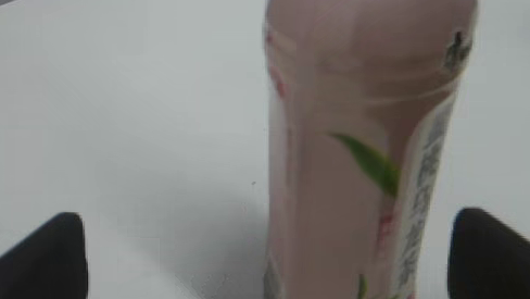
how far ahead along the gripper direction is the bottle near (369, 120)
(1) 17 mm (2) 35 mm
(2) 35 mm

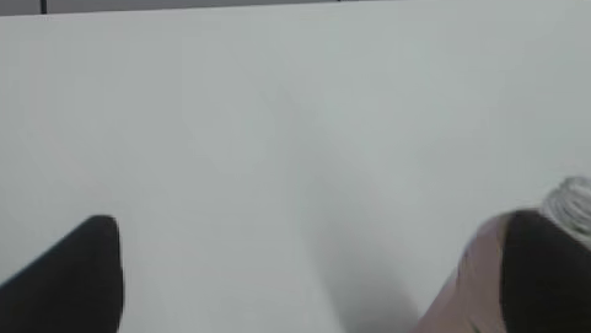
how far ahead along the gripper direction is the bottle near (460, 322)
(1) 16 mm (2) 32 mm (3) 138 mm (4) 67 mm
(3) 138 mm

